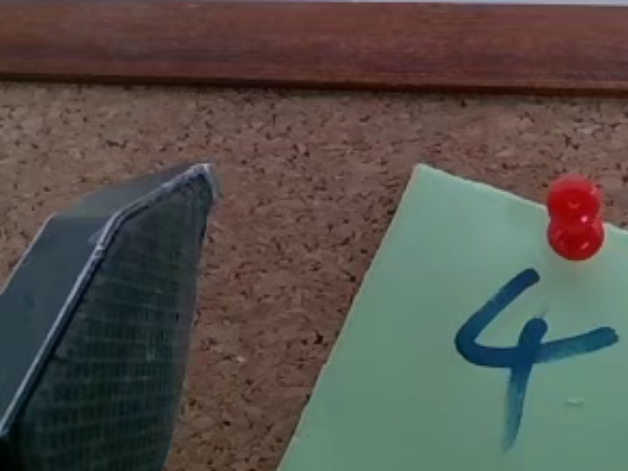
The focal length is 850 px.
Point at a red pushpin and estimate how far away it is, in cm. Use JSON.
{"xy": [571, 220], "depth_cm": 12.3}
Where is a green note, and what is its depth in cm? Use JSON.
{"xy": [521, 450], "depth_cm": 10.9}
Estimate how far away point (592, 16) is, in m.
0.147
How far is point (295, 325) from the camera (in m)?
0.121
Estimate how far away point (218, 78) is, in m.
0.146
